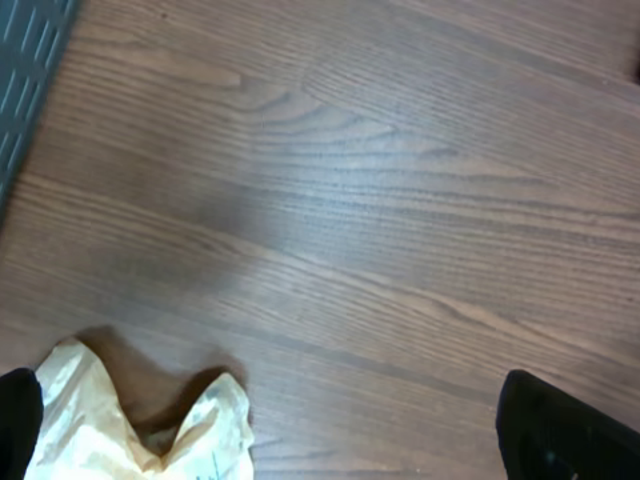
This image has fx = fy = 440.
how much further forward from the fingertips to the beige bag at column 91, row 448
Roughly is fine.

14 centimeters

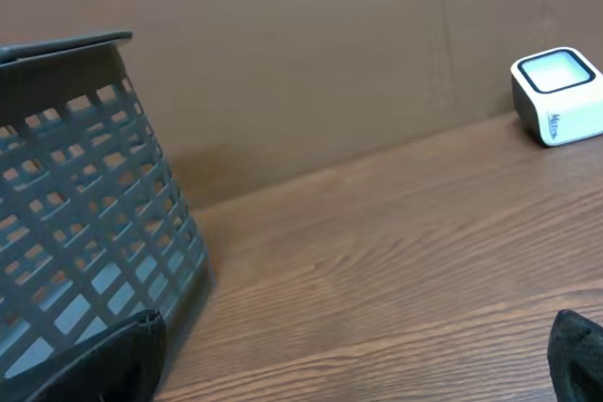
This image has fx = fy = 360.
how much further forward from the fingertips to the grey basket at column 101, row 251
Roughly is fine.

16 centimeters

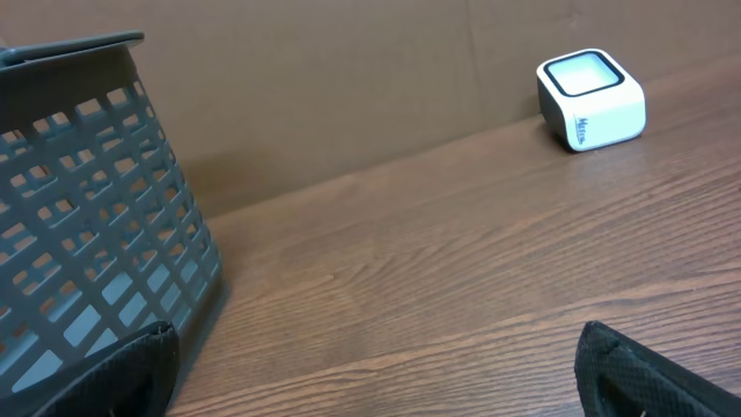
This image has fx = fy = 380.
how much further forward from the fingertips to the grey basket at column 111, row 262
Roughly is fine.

16 centimeters

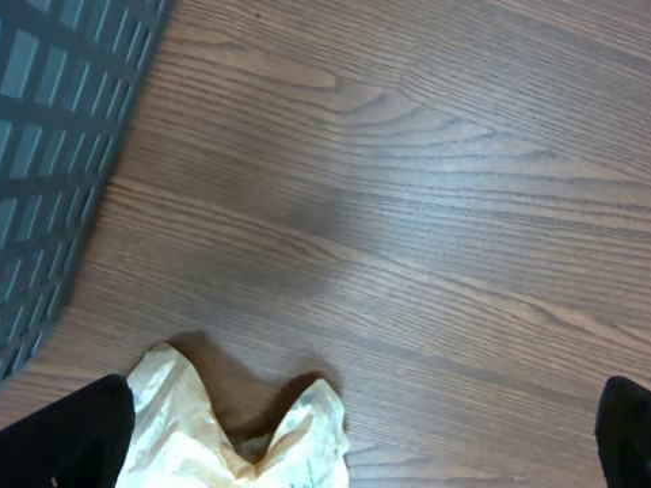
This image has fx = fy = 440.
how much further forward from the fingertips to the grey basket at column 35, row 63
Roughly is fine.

13 centimeters

